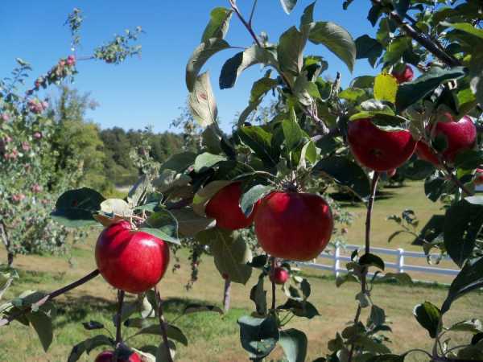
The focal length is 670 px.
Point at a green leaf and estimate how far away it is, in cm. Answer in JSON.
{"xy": [425, 85], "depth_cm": 66.8}
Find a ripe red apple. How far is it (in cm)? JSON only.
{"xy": [293, 225], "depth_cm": 71.4}
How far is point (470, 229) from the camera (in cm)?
70.4
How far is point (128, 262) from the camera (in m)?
0.714
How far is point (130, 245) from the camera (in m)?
0.715
